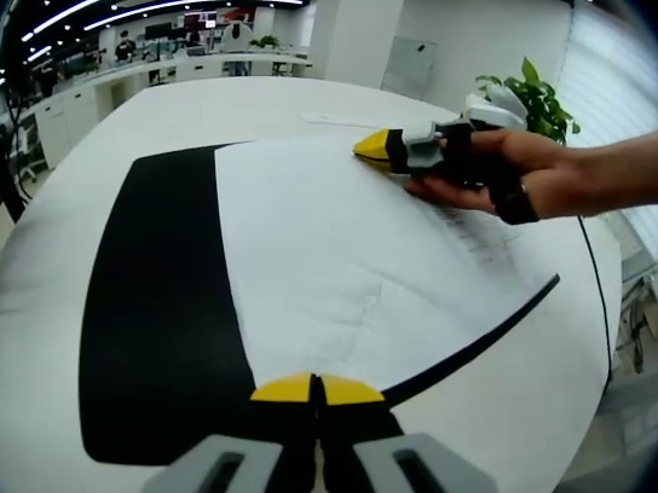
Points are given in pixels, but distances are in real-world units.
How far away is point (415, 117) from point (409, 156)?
0.541 meters

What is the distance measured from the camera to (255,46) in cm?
378.2

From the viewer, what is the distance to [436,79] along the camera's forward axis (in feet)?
7.623

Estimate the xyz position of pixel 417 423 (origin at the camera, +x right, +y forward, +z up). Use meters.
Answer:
(0.051, 0.110, -0.096)

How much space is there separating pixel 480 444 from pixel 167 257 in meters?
0.244

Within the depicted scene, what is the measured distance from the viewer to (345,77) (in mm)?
2373

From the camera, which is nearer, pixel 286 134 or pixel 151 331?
pixel 151 331

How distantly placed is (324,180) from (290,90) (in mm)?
533

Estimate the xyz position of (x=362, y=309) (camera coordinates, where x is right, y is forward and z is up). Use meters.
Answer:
(0.021, 0.152, -0.039)

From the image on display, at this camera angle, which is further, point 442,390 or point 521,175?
point 521,175

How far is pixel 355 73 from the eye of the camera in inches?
93.25

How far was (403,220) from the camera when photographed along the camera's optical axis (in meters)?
0.225

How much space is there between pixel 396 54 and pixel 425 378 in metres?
3.801

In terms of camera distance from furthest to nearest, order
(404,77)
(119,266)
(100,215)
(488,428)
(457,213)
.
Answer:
(404,77), (457,213), (100,215), (119,266), (488,428)

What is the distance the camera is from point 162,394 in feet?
0.305

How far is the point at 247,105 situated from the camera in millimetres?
440

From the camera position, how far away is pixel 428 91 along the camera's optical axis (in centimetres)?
249.2

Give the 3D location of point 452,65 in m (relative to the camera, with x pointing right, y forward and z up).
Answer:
(1.407, 2.056, 2.020)

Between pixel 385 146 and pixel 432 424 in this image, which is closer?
pixel 432 424

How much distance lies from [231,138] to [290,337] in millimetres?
288

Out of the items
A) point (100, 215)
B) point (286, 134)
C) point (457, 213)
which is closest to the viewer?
point (100, 215)

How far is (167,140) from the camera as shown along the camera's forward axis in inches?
11.31

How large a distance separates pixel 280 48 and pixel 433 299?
5.941m
